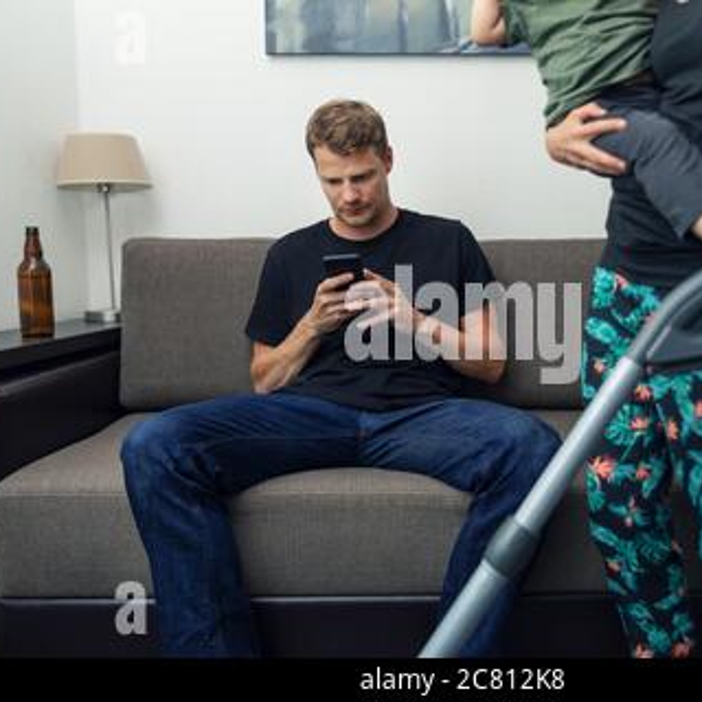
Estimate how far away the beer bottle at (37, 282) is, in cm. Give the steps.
Endpoints: (30, 225), (37, 339)
Physical size ≈ 23.2 cm
Apparent size = √((37 - 30)² + (339 - 225)²) = 114 px
Focal length ≈ 860 px
Depth = focal length × physical size / apparent size = 860 × 23.2 / 114 = 175.0 cm
